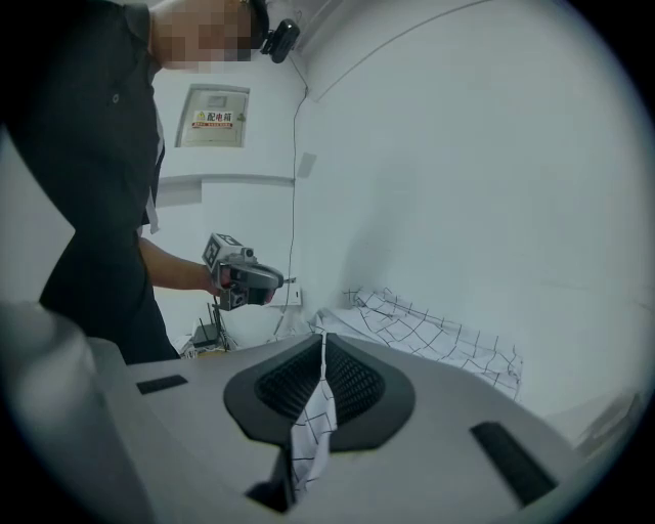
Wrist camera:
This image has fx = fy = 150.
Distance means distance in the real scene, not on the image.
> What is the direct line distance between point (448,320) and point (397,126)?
I'd say 32.3 in.
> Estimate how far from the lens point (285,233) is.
The camera is 46.1 in from point (285,233).
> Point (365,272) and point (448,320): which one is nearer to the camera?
point (448,320)
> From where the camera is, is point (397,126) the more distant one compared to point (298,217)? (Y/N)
N.
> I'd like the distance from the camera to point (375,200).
It's roughly 26.9 in from the lens.
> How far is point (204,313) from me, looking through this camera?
It's 39.2 in away.
